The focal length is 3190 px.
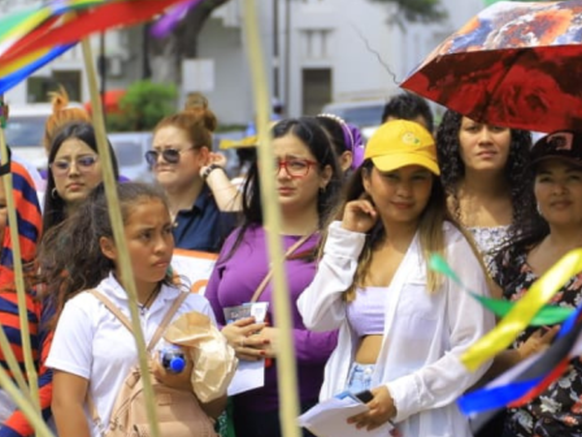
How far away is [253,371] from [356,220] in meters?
0.67

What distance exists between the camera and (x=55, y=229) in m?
10.1

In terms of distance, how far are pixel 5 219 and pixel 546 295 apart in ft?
20.8

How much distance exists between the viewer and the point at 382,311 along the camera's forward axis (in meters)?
8.70

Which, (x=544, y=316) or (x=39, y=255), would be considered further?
(x=39, y=255)

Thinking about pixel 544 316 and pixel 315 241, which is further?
pixel 315 241

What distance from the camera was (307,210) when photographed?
33.3ft

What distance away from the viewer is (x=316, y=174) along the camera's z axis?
10199 mm

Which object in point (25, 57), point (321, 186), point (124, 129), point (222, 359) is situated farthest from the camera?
point (124, 129)

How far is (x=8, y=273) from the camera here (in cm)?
1004

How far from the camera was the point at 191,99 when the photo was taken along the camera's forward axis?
1327 centimetres

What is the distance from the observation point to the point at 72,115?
41.1 feet

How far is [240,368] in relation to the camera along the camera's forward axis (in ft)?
30.4

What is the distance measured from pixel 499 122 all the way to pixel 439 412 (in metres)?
1.42

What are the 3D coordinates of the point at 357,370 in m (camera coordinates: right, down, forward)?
(0.18, 0.42, 8.77)

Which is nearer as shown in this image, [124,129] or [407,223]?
[407,223]

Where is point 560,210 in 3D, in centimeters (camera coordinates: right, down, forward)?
(75, -2, 891)

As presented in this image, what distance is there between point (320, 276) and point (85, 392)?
764 millimetres

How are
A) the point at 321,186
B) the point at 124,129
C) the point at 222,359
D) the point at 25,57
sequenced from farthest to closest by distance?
the point at 124,129 > the point at 321,186 > the point at 222,359 > the point at 25,57

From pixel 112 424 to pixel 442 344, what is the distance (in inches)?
37.6

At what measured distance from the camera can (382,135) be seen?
878 centimetres

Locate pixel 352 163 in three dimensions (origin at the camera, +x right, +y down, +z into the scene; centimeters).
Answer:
(22, -20, 1143)

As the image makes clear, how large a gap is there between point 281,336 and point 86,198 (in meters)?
6.21
